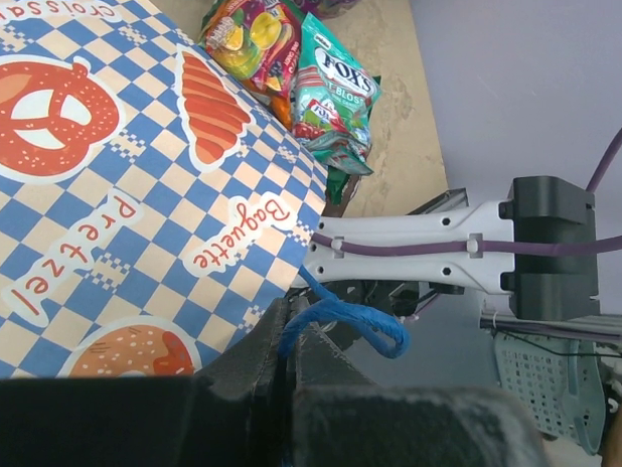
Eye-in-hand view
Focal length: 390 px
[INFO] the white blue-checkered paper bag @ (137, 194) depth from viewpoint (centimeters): 15.7
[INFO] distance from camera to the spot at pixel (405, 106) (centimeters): 72.2
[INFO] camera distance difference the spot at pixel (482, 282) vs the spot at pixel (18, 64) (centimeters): 10.8
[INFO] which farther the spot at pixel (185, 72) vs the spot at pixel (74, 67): spot at pixel (185, 72)
